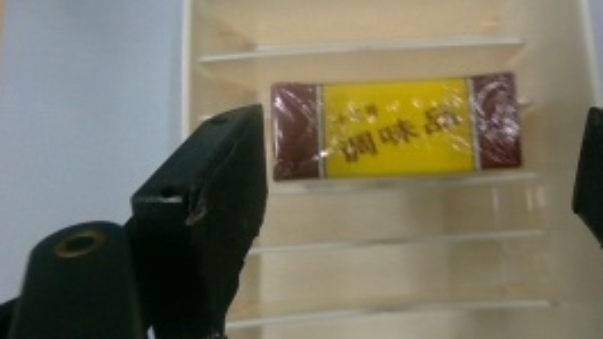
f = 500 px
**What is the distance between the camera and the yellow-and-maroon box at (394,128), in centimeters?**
Estimated at 11.5 cm.

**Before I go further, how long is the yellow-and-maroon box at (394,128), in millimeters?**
close to 57 mm

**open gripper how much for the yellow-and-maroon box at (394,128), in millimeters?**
Best guess: 21 mm.

